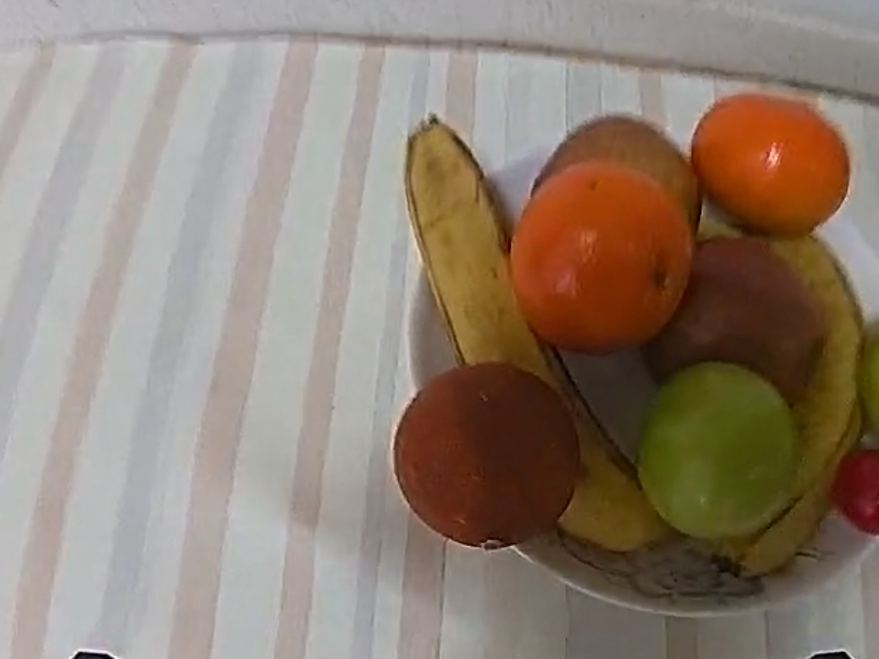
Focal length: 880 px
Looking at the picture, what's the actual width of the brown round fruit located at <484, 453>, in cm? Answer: 5.5 cm.
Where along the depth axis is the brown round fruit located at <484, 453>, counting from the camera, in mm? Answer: 249 mm.
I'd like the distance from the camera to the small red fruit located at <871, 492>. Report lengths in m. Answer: 0.284 m.
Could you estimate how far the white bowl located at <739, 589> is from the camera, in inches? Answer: 11.4 in.
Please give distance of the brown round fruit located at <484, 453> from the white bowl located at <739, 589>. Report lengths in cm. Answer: 11.0 cm.
